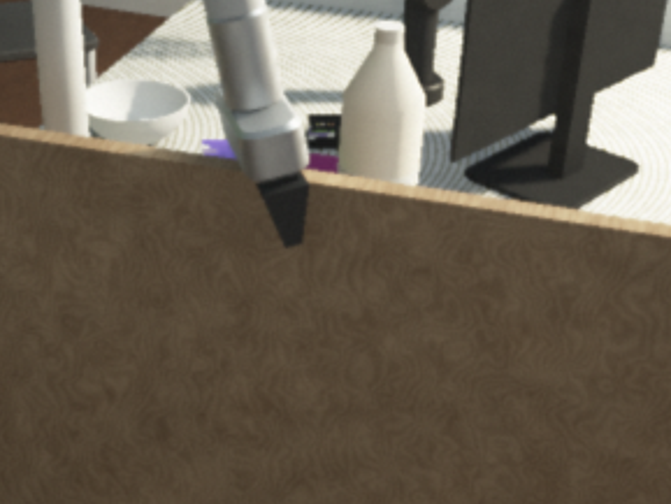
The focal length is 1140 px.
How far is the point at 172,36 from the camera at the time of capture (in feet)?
6.690

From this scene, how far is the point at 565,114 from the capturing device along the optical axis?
1.532m

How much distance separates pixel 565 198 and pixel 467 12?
337 mm

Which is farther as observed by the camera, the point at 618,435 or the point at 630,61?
the point at 630,61

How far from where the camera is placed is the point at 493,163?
5.273 feet

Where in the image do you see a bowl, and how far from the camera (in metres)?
[135, 108], 1.690 metres

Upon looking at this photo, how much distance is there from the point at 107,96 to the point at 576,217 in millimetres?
1012

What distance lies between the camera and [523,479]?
93.8 centimetres

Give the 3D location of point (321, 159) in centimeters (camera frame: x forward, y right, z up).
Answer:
(158.2, -1.9, 12.9)

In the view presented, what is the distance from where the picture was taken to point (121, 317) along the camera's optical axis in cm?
95.6

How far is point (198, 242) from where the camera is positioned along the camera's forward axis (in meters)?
0.902

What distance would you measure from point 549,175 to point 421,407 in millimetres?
731

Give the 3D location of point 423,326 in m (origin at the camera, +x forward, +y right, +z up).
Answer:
(0.890, 0.068, -0.057)

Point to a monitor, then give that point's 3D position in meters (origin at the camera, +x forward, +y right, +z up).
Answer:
(563, 24), at (1.470, 0.293, 0.293)

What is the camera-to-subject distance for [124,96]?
5.537ft

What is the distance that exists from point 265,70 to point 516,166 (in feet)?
2.777

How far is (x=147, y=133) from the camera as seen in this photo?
157.4cm
